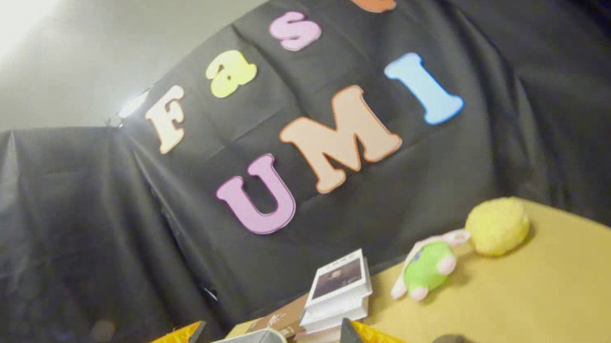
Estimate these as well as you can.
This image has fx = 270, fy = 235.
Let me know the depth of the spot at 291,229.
That's 101.2 centimetres.
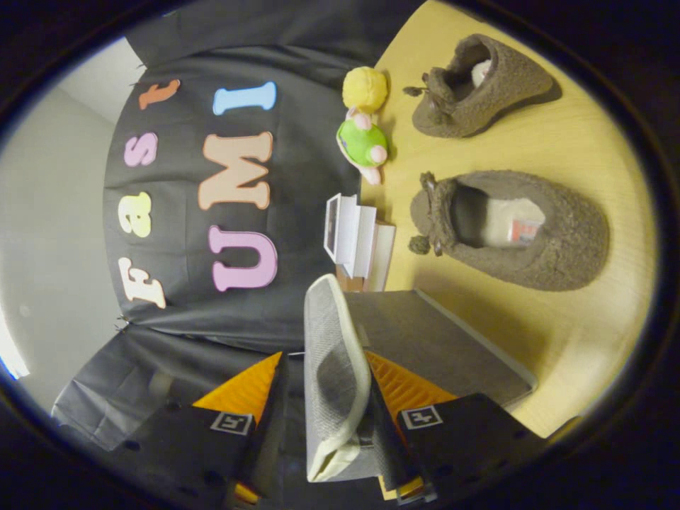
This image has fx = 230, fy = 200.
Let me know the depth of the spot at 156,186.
That's 77.8 centimetres.
